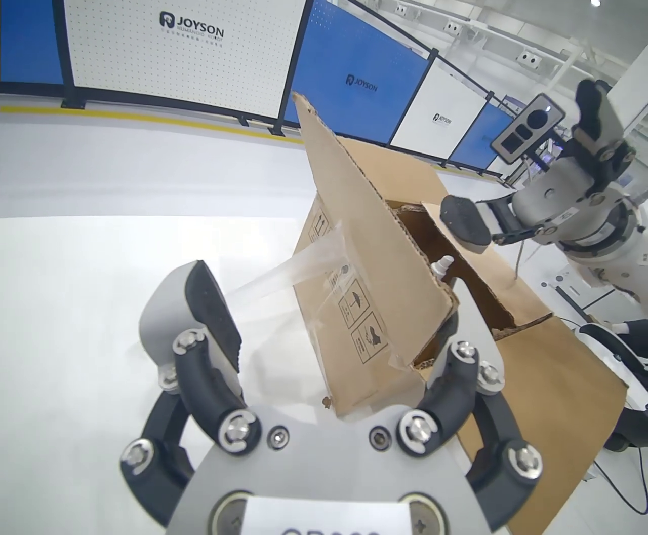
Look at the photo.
Guess how far the white spray nozzle at (x=444, y=264) is from the lens. I need it in feet. Just the number.
Answer: 1.2
Find the depth of the surface at (x=142, y=45). I need it in feet. Just the number.
Answer: 4.6
Say which is more distant from the camera: the surface at (x=419, y=82) or the surface at (x=157, y=65).
Answer: surface at (x=419, y=82)
Along the viewing direction, how far away is the surface at (x=379, y=115) in feet? Just the number.
Answer: 8.7
Which of the surface at (x=576, y=138) or the surface at (x=107, y=20) is the shorter distance from the camera?
Answer: surface at (x=576, y=138)
Tell me the distance from the camera to the surface at (x=95, y=471). I need it in feet. Just the number.
Answer: 0.6
How long would a straight line from the surface at (x=379, y=115) to the surface at (x=142, y=45) be in feet? Just the number.
Answer: 7.2
Give an estimate of the distance between the surface at (x=157, y=65) and the white spray nozzle at (x=444, y=264). I need it in feet. Just the number.
Answer: 7.4
